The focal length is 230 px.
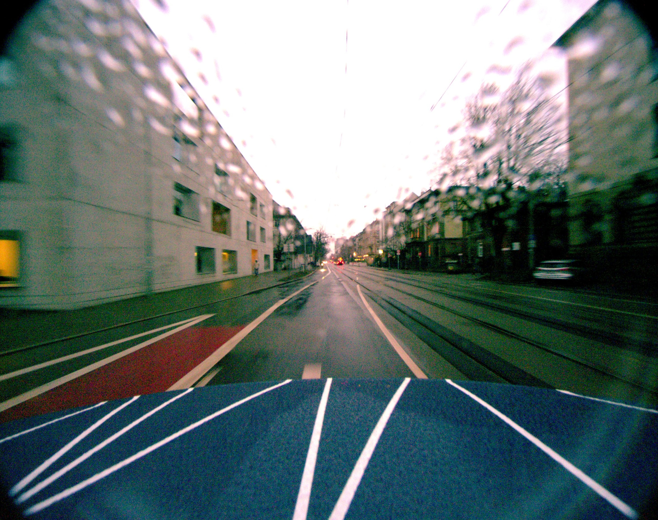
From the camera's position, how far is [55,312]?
7849 millimetres

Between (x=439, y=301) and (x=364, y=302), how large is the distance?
301cm

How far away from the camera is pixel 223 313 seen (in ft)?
27.4

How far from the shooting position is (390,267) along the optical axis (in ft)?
156

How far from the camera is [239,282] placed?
18.5m

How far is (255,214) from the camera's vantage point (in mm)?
29285

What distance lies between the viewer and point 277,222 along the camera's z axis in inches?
1774

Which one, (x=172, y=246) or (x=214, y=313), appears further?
(x=172, y=246)

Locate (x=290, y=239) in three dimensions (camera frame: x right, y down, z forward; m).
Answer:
(-7.66, -4.50, 44.49)

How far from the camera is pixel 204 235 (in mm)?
16599

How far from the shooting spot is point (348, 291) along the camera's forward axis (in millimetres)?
12312

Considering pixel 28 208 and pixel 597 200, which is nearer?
pixel 28 208

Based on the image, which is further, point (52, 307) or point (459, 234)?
point (459, 234)

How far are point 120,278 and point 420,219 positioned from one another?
45.5 m

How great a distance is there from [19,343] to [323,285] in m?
12.7

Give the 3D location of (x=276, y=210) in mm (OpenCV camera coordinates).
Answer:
(-11380, -11056, 49177)

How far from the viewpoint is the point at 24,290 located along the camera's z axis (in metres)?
7.81

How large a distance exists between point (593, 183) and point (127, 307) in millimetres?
29683

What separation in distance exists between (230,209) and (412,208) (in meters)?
41.3

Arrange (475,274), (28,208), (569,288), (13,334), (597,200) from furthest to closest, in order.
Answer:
(475,274) > (597,200) > (569,288) > (28,208) > (13,334)

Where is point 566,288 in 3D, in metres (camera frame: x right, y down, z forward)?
(12.92, 1.42, 12.63)

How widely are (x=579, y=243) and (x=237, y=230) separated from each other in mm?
29044

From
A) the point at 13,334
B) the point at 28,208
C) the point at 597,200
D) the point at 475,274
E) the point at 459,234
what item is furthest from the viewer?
the point at 459,234
